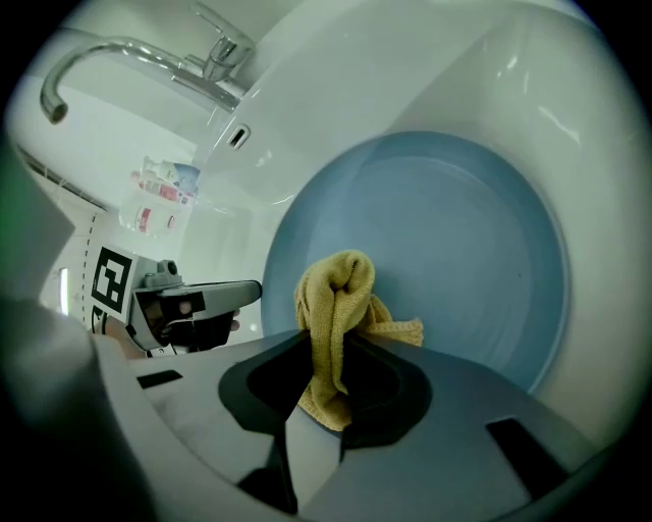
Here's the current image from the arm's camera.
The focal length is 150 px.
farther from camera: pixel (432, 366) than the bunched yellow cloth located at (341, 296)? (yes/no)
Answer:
no
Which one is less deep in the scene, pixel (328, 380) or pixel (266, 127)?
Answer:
pixel (328, 380)
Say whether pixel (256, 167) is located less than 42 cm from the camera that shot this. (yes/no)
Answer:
yes
